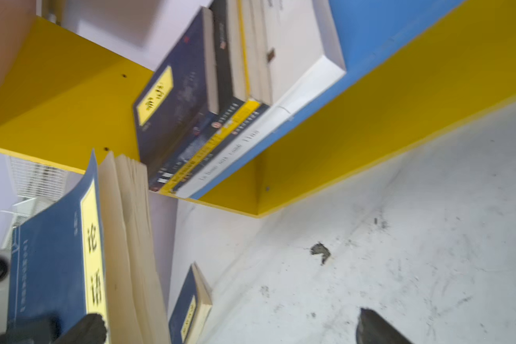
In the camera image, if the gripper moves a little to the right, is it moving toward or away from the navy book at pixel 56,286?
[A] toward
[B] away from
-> [B] away from
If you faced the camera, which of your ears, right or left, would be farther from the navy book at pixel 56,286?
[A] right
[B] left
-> [B] left
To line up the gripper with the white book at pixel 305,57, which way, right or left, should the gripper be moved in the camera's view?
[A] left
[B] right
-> [B] right
